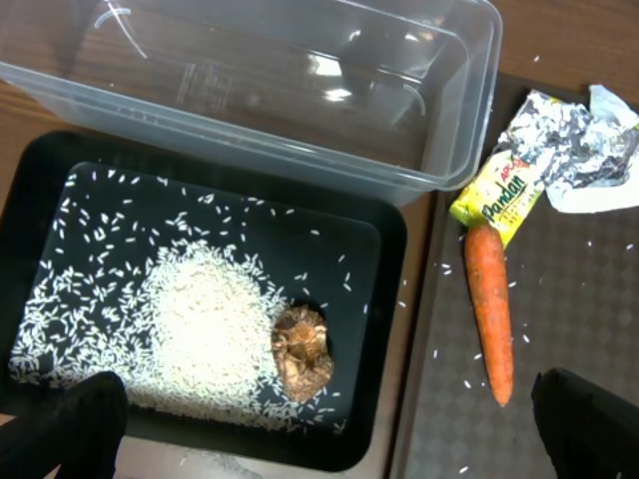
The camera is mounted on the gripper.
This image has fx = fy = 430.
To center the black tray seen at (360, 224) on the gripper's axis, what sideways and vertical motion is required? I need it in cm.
Right 2.2 centimetres and down 6.7 centimetres.

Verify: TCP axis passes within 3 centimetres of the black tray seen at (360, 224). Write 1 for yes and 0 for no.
0

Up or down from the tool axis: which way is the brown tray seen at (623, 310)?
Down.

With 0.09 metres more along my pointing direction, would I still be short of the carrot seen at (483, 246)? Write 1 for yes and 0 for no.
1

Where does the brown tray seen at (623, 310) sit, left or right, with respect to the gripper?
Right.

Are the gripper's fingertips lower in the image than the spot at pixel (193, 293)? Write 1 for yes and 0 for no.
1.

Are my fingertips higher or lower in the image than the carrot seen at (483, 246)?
Lower.

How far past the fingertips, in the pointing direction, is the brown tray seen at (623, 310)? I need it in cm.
22.1 centimetres.

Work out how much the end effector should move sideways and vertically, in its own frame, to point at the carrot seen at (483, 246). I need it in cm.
Right 11.3 centimetres and down 7.4 centimetres.

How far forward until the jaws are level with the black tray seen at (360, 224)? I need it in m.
0.242 metres.

